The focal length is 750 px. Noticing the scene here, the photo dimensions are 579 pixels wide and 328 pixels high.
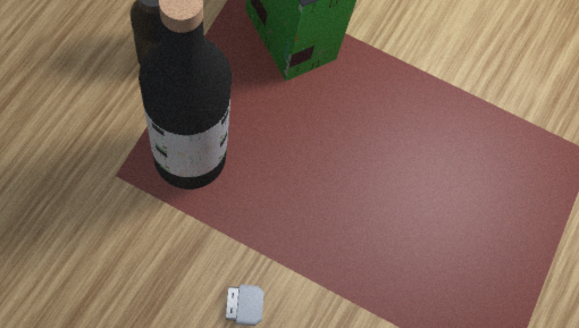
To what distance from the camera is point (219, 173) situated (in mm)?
775

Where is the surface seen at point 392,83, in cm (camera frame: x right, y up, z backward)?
(11.3, 8.9, -83.6)

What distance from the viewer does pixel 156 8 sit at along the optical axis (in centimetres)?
70.0

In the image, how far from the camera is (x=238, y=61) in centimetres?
82.6

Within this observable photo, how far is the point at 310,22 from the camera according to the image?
716mm

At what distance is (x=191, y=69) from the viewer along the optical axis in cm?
56.1

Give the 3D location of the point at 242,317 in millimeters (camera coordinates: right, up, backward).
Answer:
(-45, -146, -723)

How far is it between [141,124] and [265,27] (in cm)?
16.8

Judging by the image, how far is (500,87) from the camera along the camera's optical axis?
848 mm

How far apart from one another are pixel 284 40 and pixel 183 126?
0.652ft

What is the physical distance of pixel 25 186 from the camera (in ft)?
2.47

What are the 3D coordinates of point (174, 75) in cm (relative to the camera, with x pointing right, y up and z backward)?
(-8.7, 6.7, -56.4)

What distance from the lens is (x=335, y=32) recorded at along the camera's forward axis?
76.8 centimetres

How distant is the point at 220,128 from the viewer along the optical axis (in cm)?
65.7
